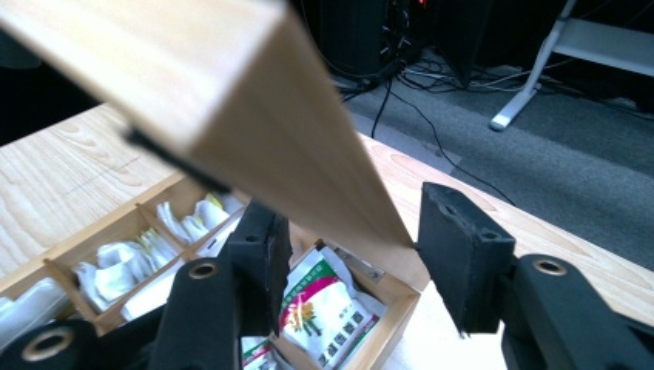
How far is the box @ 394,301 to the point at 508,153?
1.450 meters.
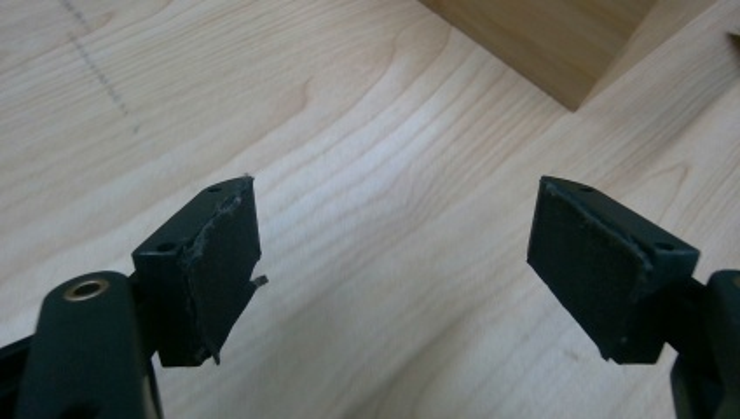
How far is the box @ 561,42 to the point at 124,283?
0.173 meters.
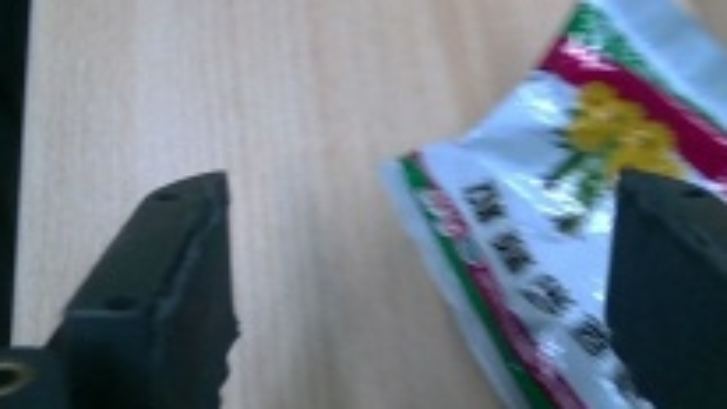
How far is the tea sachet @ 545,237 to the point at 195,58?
0.077 meters.
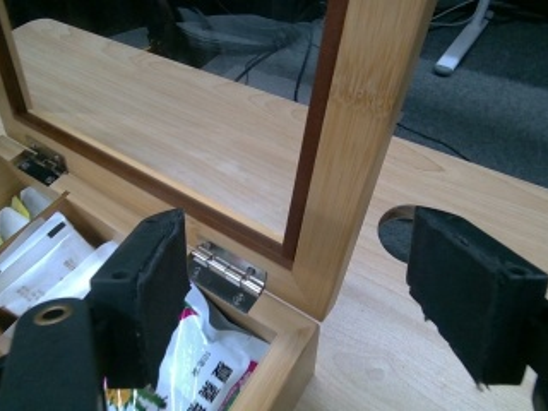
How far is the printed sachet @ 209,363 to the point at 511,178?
0.256 meters.
